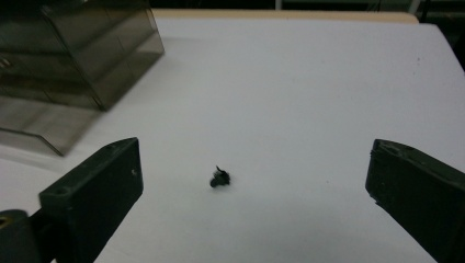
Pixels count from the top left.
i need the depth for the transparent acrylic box 22 centimeters
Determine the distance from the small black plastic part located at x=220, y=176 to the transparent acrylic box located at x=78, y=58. 17 centimeters
